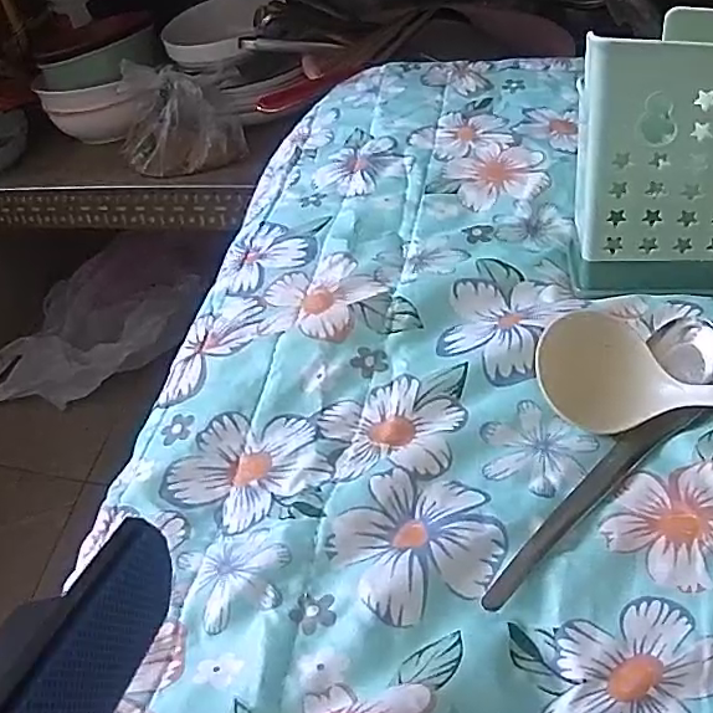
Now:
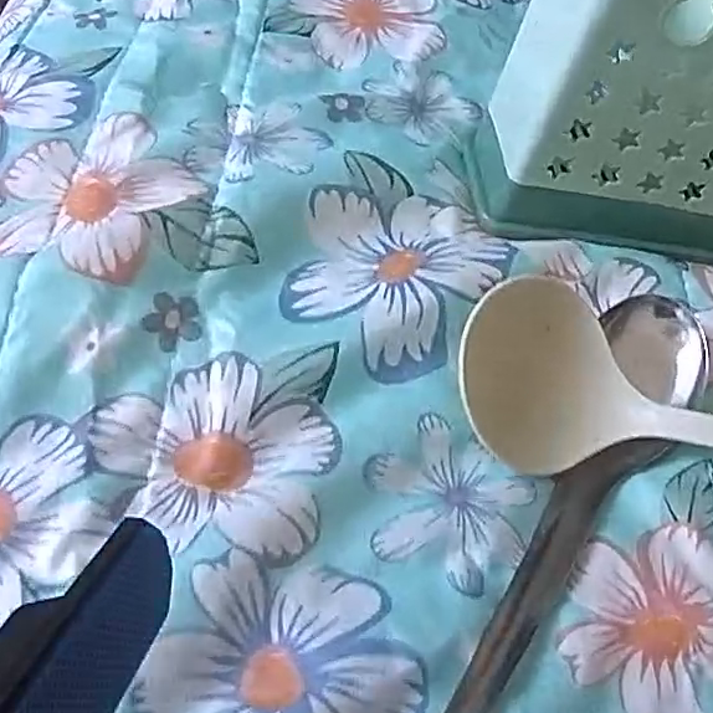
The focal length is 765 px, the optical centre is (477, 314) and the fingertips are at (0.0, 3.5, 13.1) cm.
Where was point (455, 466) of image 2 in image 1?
[543, 430]
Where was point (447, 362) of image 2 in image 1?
[535, 371]
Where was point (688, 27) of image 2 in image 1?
[659, 132]
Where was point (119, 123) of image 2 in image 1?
[334, 259]
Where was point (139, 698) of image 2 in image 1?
[330, 544]
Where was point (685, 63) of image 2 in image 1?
[668, 156]
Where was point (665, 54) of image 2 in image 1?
[651, 154]
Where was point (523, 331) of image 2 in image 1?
[585, 348]
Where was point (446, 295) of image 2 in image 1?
[541, 334]
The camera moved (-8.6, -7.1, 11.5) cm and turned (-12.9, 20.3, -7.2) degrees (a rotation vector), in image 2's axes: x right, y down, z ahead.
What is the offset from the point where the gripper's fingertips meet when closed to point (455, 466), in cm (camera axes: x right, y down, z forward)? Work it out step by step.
Same point in image 1: (543, 430)
Lens distortion: small
Without the rotation = (543, 430) rotated by (12.9, -20.3, 7.2) degrees = (262, 246)
Disparity in y = 246 - 466 = -220 px
Pixels from centre = 246 - 314 = -68 px
Depth = (focal length * move down - pixels from centre * move ahead) / disparity = (765 * (-7.1) - (-68) * 11.5) / (-220) = (-5431.5 - (-782)) / (-220) = -4649.5 / (-220) = 21.1 cm
Right of the camera = (x - centre x) * depth / focal length = (455 - 477) * 21.1 / 765 = -0.6 cm
Down from the camera = (y - centre y) * depth / focal length = (466 - 314) * 21.1 / 765 = 4.2 cm
Offset = (right, down, depth) - fingertips = (-0.6, 4.2, 21.1) - (0.0, 3.5, 13.1) = (-0.6, 0.7, 8.0) cm
Would the fingertips close on that exact spot? no
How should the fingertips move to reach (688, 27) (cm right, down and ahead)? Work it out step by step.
Same point in image 1: (659, 132)
Lens distortion: large, but it has little effect on this depth
Without the rotation = (659, 132) rotated by (12.9, -20.3, 7.2) degrees = (421, -48)
Disparity in x = 421 - 688 = -267 px
Pixels from centre = 421 - 477 = -56 px
Depth = (focal length * move right - pixels from centre * move ahead) / disparity = (765 * (-8.6) - (-56) * 11.5) / (-267) = (-6579 - (-644)) / (-267) = -5935 / (-267) = 22.2 cm
Right of the camera ~ 6.7 cm
Down from the camera ~ -9.0 cm
Offset = (right, down, depth) - fingertips = (6.7, -9.0, 22.2) - (0.0, 3.5, 13.1) = (6.7, -12.5, 9.1) cm
Would the fingertips close on that exact spot? no
